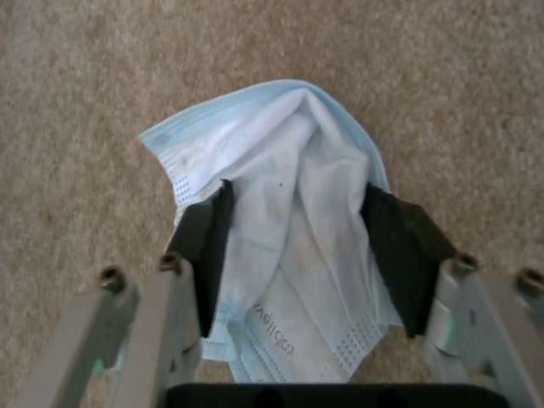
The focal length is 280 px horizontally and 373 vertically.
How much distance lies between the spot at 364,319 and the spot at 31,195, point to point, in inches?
Around 7.5 inches
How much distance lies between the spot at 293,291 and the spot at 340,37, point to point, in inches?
Around 3.6 inches
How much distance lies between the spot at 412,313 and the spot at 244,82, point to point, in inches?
Around 4.2 inches
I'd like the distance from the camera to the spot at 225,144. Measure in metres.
Around 0.128 metres
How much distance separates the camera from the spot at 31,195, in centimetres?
Around 16.2 centimetres
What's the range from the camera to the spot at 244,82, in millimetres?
Around 140 millimetres
